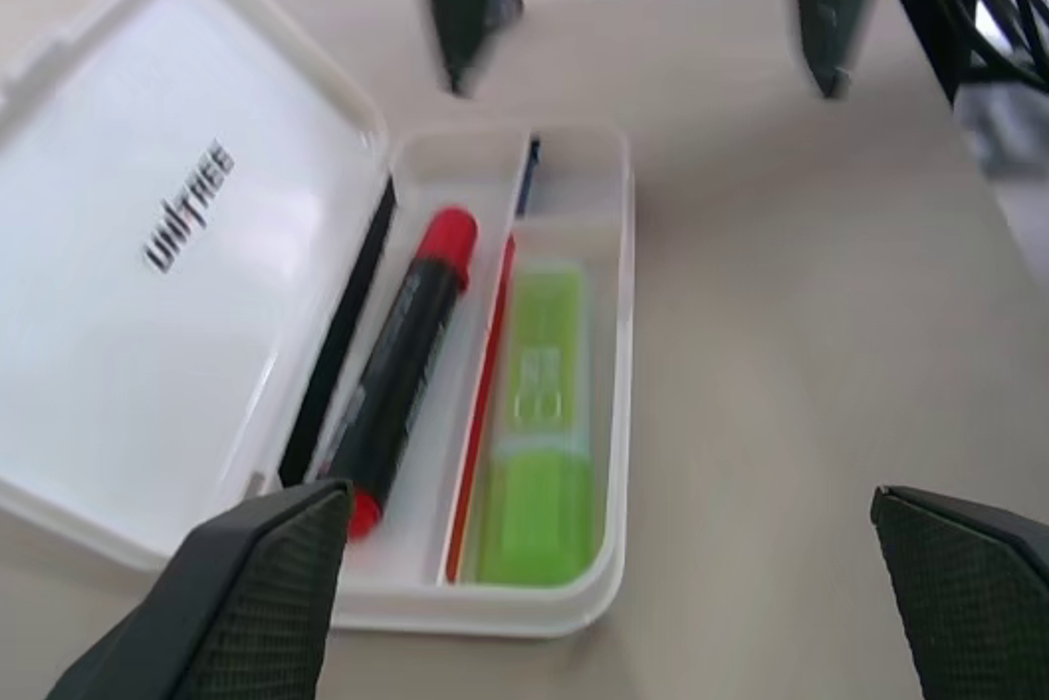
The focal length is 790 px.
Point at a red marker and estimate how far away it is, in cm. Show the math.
Position in the image: (407, 387)
Opposite edges: (368, 359), (424, 380)
Apparent span = sqrt((424 - 368)^2 + (380 - 359)^2) = 60 px
Actual span ≈ 1.6 cm
Distance = focal length * actual span / apparent span = 790 * 1.6 / 60 = 21.1 cm
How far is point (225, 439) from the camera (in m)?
0.20
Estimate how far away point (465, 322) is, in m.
0.25
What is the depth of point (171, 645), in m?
0.06
